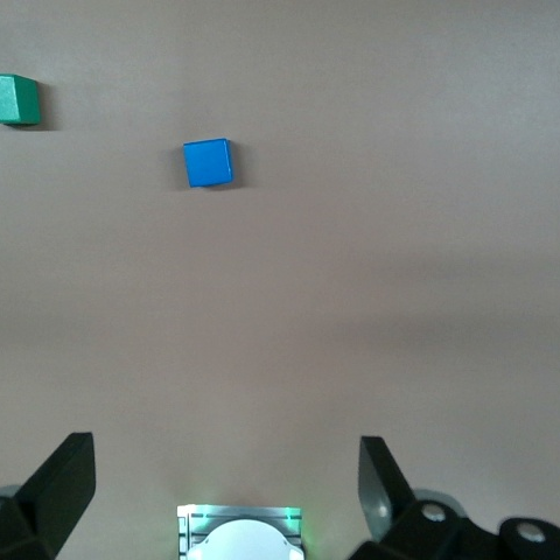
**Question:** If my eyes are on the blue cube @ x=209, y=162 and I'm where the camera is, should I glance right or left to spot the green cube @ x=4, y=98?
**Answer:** left

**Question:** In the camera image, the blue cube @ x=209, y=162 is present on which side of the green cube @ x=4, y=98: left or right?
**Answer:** right

